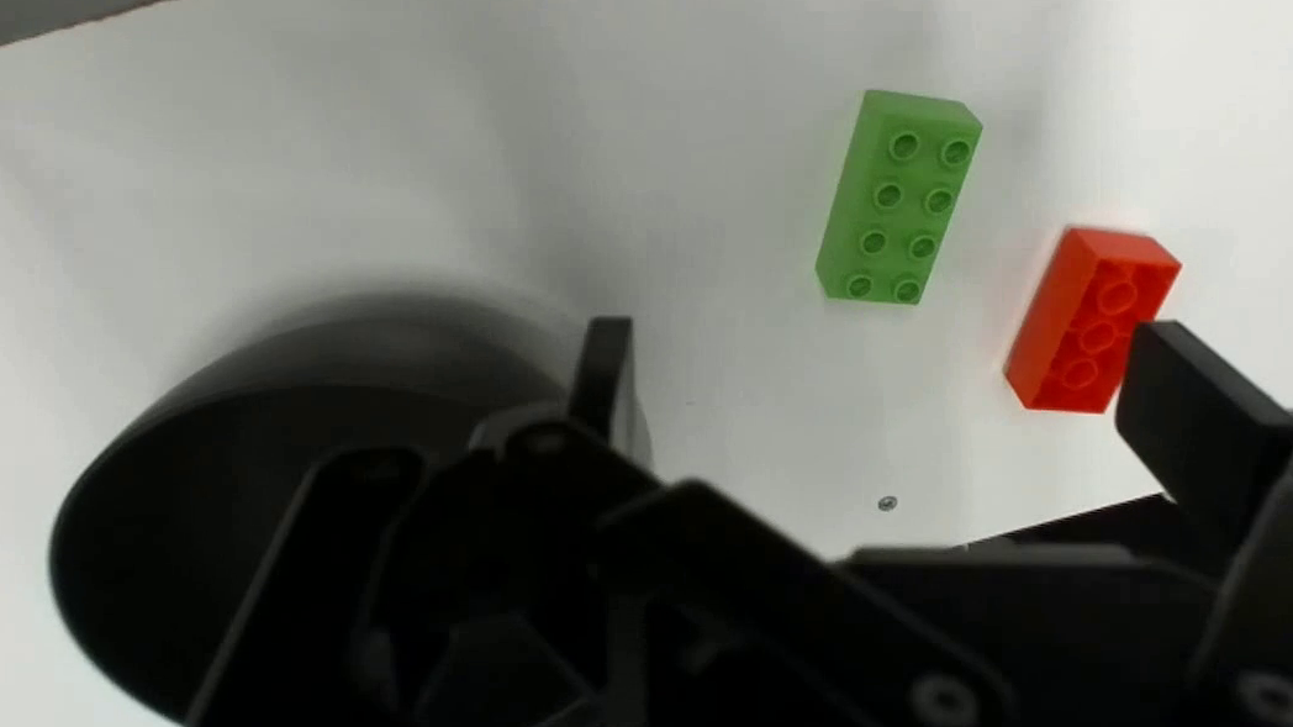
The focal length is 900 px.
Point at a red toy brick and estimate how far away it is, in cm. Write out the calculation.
Pixel: (1087, 322)
Opposite edges: (1045, 410), (1130, 233)
Apparent size = √((1130 − 1045)² + (410 − 233)²) = 196 px
Real size ≈ 6.9 cm
Distance = focal length × real size ÷ apparent size = 900 × 6.9 ÷ 196 = 31.7 cm
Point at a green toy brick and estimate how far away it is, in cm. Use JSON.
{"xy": [898, 200], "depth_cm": 28.1}
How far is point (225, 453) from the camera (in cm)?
29.7
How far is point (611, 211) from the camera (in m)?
0.288
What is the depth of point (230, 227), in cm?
27.4
